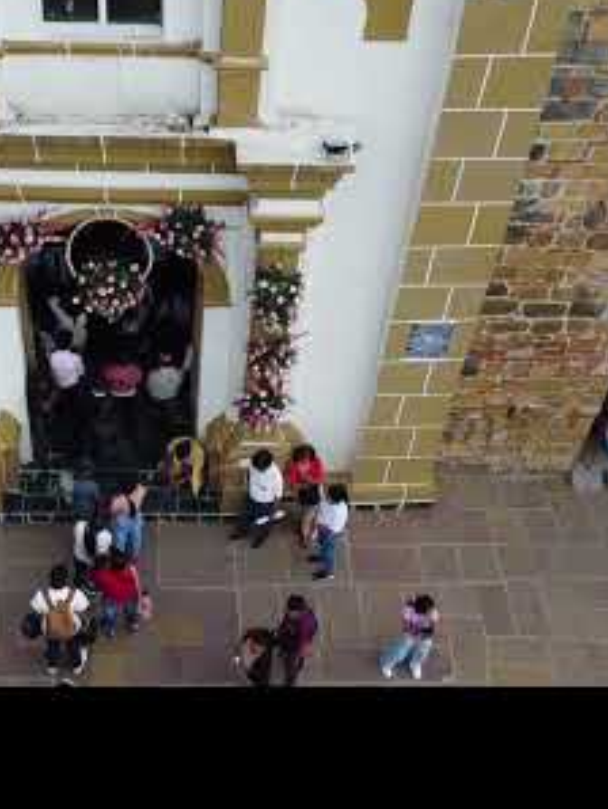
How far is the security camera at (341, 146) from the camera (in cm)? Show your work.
Opposite edges: (320, 148), (362, 148)
Actual size ≈ 31.8 cm
Size in the image = 362 - 320 = 42 px
Focal length ≈ 1150 px
Distance = focal length * actual size / size in the image = 1150 * 31.8 / 42 = 870.7 cm
